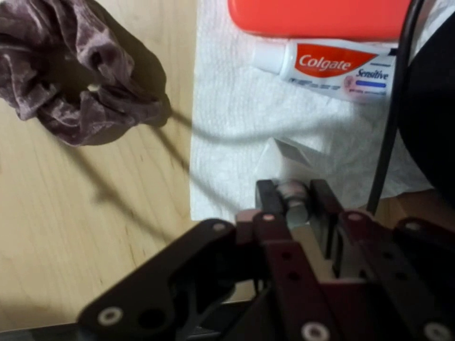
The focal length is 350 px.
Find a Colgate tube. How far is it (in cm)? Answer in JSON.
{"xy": [334, 68], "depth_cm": 21.4}
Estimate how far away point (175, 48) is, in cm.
22.3
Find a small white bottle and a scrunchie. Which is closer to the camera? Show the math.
Small white bottle: at (284, 163), depth ≈ 17.4 cm
Scrunchie: at (68, 71), depth ≈ 22.6 cm
Compare the depths: 17.4 < 22.6
Answer: small white bottle
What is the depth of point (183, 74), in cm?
22.9
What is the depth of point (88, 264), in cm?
27.1
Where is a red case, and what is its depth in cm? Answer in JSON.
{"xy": [319, 18], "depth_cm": 20.1}
